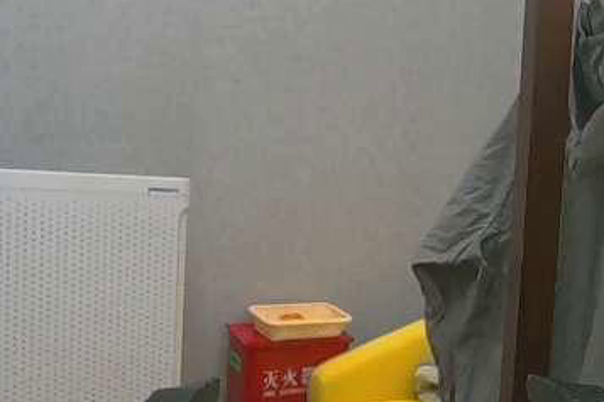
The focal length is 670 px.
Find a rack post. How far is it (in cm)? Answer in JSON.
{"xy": [516, 362], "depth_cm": 58.9}
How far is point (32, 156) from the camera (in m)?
1.85
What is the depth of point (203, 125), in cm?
203.1
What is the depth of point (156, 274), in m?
1.62
